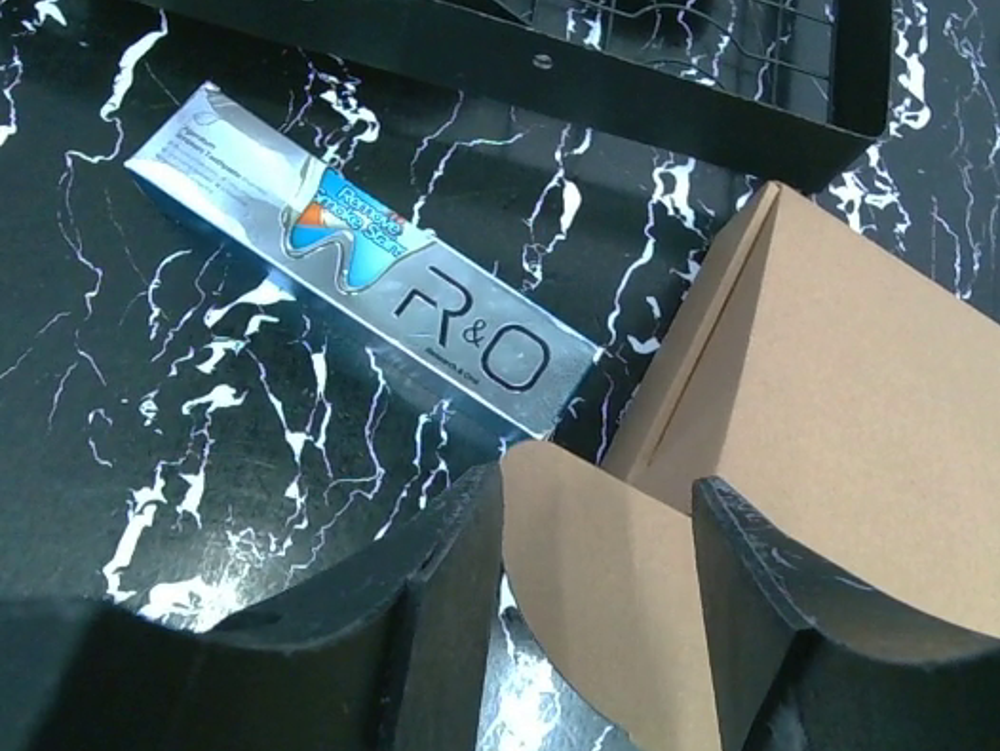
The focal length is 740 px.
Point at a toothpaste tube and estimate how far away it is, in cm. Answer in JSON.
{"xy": [500, 354], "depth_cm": 29.3}
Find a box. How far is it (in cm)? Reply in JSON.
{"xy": [888, 424], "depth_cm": 25.5}
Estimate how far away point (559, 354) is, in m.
0.30
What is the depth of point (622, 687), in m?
0.16
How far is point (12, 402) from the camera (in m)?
0.28
